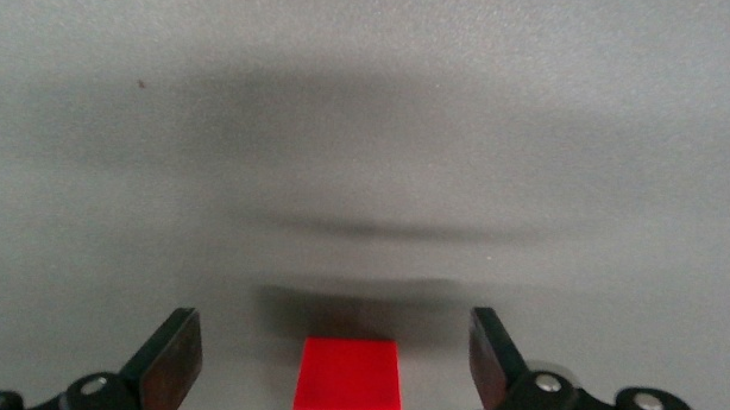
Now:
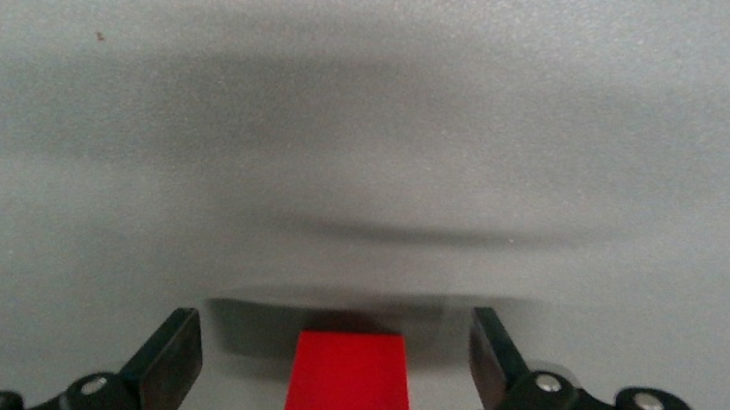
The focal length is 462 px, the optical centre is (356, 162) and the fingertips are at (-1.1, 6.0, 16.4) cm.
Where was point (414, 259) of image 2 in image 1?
[410, 254]
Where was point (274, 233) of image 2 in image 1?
[283, 233]
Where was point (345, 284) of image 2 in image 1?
[347, 278]
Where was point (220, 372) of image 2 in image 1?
[232, 368]
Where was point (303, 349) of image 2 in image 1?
[309, 354]
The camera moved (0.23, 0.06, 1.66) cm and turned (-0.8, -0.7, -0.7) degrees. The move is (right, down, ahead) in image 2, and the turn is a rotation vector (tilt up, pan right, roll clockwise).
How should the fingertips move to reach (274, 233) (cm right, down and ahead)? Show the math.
Same point in image 1: (283, 233)
Lens distortion: small, but the parallax is too slight for a reliable depth
Depth ≈ 14.4 cm
Right of the camera = (x - centre x) × depth / focal length = (274 - 356) × 14.4 / 462 = -2.6 cm
Down from the camera = (y - centre y) × depth / focal length = (233 - 162) × 14.4 / 462 = 2.2 cm
From the fingertips = (right, down, depth) - fingertips = (-2.6, 2.2, 14.4) - (-1.1, 6.0, 16.4) = (-1.5, -3.8, -2.0) cm
If I closed now, would that point be between the fingertips? no
